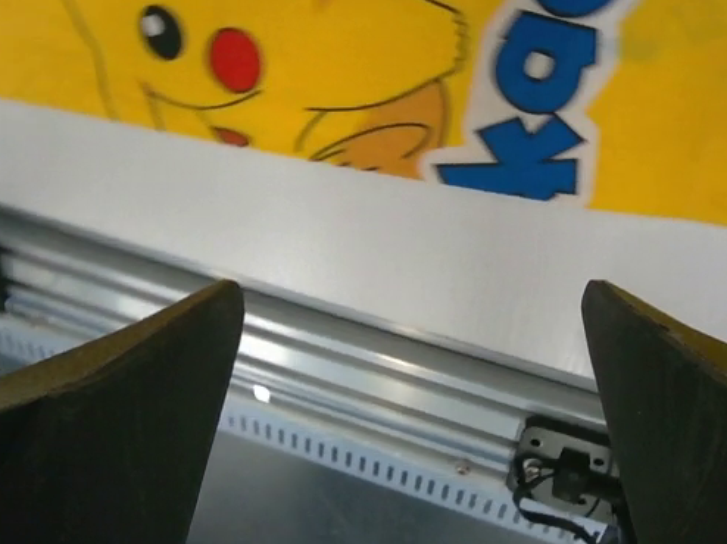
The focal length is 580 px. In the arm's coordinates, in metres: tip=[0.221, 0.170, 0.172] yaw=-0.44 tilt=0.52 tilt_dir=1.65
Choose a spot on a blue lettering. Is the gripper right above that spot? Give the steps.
Blue lettering: pixel (558, 30)
Where the gripper would land: (498, 127)
Gap right in the image ≈ 0.024 m
Gap up in the image ≈ 0.048 m
Image right, in the arm's axes = (cos(yaw), sin(yaw)) = (cos(-0.44), sin(-0.44)) = (0.905, -0.426)
Image up, in the arm's axes = (-sin(yaw), cos(yaw)) = (0.426, 0.905)
Move = gap right × image right + gap up × image up = 0.024 × (0.905, -0.426) + 0.048 × (0.426, 0.905) = (0.042, 0.033) m
Target = tip + move = (0.221, 0.170) + (0.042, 0.033) = (0.263, 0.203) m
Distance to move = √(0.042² + 0.033²) = 0.053 m
Lined up (within 0.02 m)? 0.053 ≥ 0.02, so no
